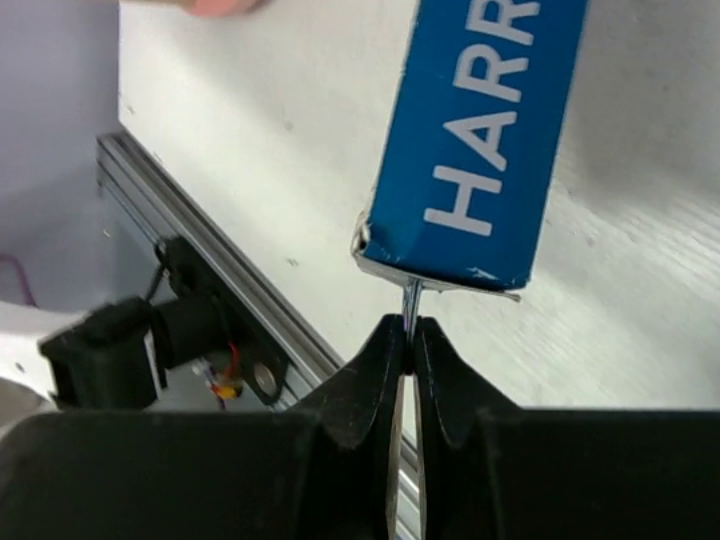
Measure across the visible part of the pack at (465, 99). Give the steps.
Actual size ≈ 3.5 cm
Edge pixels: (399, 85), (562, 121)
Apparent size = √((562 − 399)² + (121 − 85)²) = 167 px
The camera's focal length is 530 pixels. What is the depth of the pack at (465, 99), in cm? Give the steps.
Depth = focal length × actual size ÷ apparent size = 530 × 3.5 ÷ 167 = 11.1 cm
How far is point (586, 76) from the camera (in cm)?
23.1
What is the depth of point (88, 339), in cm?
40.3
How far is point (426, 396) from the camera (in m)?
0.092
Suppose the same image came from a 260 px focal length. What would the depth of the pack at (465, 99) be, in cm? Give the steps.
Depth = focal length × actual size ÷ apparent size = 260 × 3.5 ÷ 167 = 5.4 cm
